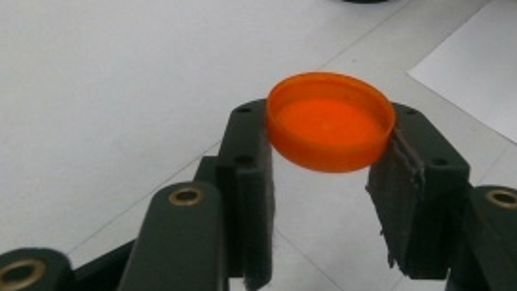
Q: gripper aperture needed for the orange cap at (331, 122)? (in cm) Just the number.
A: 3.2
